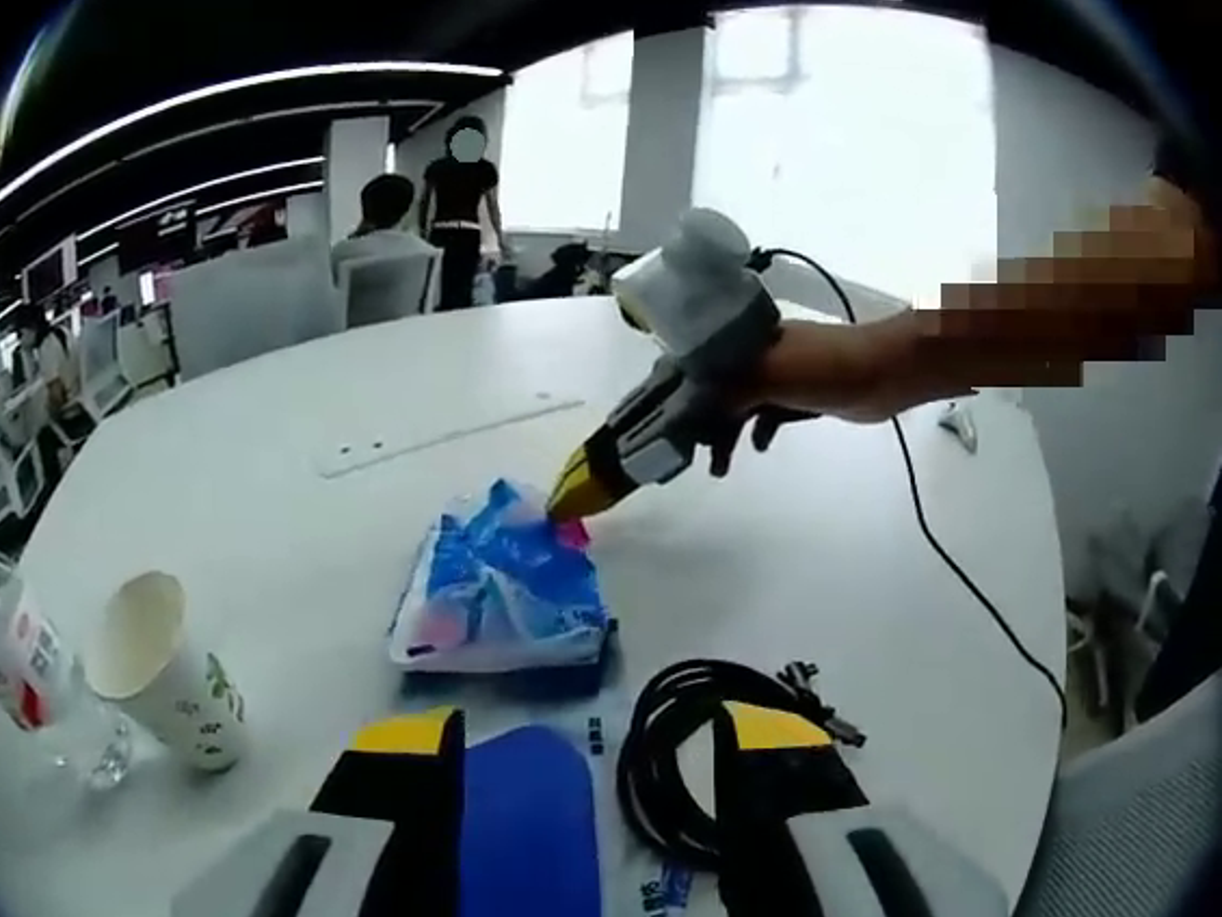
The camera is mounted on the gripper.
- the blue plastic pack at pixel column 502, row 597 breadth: 9.9 cm
